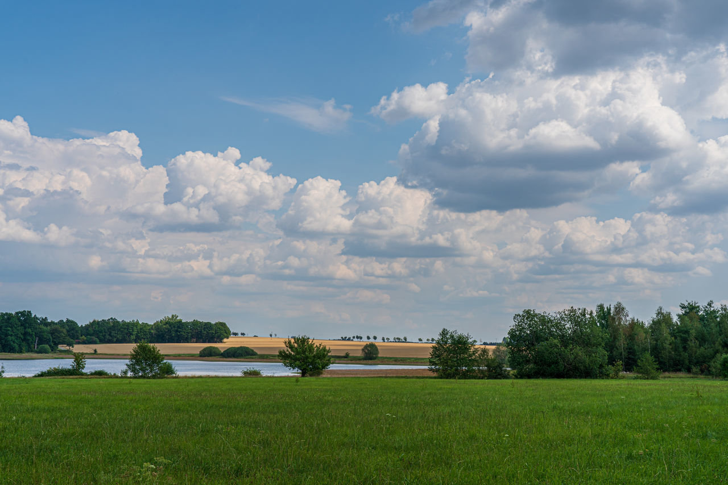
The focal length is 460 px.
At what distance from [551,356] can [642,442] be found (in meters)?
57.8

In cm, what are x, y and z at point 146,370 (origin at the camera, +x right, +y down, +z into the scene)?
(-3050, 1802, 6475)

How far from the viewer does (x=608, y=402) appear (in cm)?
1830

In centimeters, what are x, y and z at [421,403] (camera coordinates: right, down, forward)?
(229, 641, 1833)

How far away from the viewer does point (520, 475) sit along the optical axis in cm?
779

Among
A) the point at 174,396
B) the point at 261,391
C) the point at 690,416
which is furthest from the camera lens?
the point at 261,391

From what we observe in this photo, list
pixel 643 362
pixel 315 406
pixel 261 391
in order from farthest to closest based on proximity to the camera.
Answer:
pixel 643 362
pixel 261 391
pixel 315 406

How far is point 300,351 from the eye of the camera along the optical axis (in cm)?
6412

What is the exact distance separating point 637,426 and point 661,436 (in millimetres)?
1489

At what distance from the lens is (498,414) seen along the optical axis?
48.0 ft

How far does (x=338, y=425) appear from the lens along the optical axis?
40.9 feet

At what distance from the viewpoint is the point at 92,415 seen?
14.8 metres

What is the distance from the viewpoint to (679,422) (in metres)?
12.7

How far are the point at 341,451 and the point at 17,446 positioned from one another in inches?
281

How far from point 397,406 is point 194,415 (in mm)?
7222

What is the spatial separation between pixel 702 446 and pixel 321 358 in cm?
5783

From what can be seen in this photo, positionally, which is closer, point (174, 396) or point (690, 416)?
point (690, 416)

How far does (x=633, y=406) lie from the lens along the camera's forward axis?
16906mm

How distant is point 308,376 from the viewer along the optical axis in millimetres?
64938

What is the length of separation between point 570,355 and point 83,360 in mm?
71122

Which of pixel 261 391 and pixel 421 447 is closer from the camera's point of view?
pixel 421 447

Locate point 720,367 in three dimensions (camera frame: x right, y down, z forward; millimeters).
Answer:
(48203, 16823, 62375)

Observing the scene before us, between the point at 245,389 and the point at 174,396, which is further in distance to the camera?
the point at 245,389
